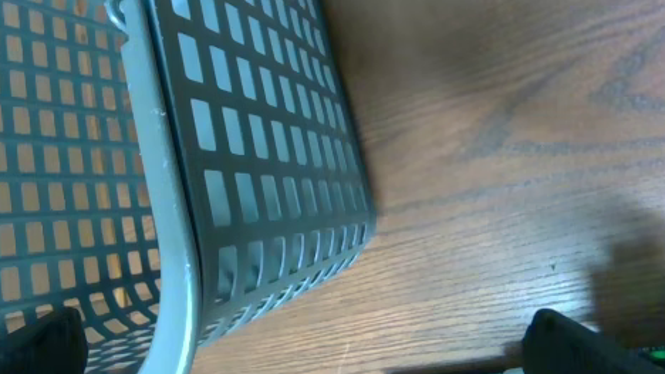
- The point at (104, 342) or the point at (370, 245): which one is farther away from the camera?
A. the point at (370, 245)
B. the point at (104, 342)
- A
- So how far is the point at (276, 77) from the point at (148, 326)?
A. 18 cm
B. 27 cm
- B
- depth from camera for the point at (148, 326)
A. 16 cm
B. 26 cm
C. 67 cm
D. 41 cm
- D
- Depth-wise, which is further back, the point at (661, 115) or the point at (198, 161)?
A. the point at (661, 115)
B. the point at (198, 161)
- A
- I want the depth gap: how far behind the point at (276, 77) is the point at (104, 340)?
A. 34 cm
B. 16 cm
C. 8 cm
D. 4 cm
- C
